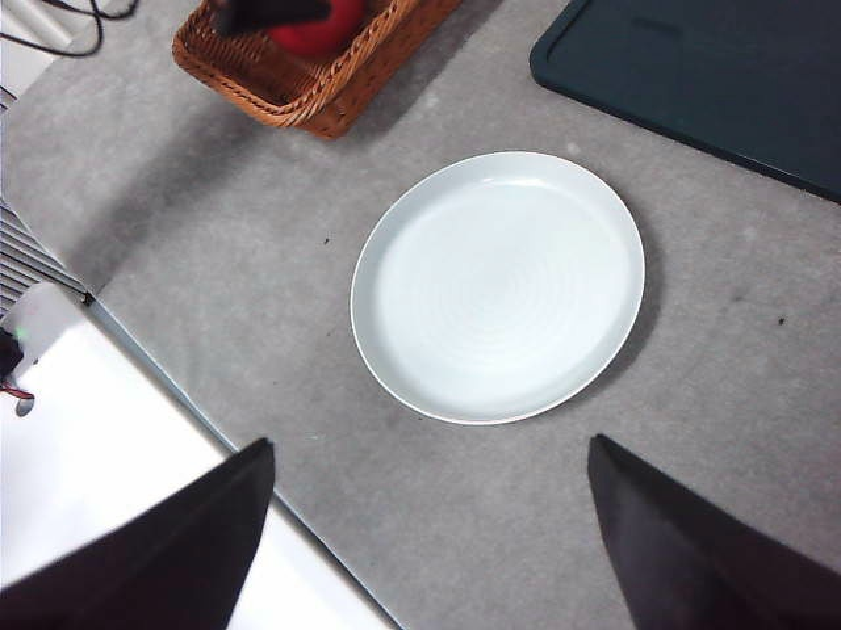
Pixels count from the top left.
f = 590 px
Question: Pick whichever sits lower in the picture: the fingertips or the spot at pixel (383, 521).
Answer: The spot at pixel (383, 521)

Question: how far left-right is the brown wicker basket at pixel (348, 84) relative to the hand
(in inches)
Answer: Left: 2.4 in

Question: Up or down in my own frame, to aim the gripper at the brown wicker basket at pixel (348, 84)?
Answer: Up

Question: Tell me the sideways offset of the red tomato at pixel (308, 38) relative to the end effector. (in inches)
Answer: Left: 3.9 in

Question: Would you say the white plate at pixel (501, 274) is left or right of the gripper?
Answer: Right

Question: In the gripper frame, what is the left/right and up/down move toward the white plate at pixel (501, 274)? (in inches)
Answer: Right: 1.8 in, then down: 1.7 in

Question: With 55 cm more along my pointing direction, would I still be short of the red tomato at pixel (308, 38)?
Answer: No

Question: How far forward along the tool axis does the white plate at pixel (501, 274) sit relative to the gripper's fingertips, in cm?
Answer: 26.1 cm

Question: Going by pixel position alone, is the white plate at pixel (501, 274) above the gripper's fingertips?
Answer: Yes

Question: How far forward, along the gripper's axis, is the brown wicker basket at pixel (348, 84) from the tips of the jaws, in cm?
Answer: 37.2 cm

